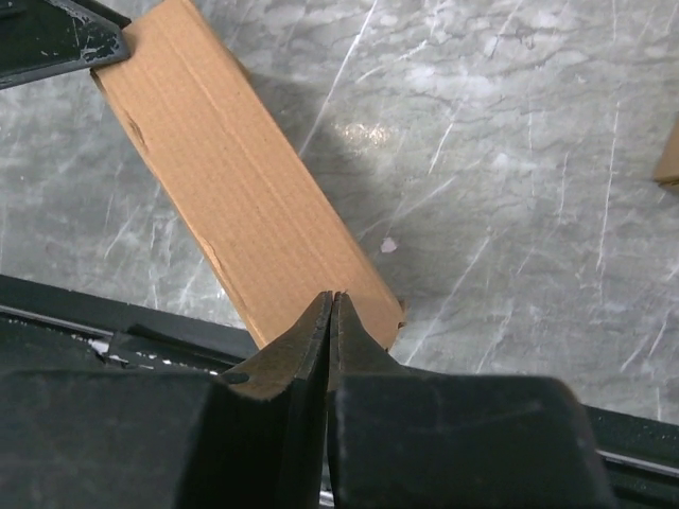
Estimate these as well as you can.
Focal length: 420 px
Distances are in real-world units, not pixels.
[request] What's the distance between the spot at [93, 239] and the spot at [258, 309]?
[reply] 21.3 cm
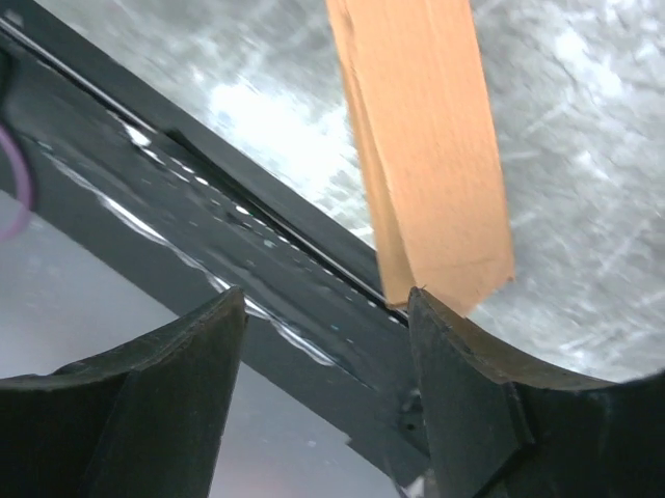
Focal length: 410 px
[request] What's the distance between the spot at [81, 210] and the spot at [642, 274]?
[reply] 42.4 cm
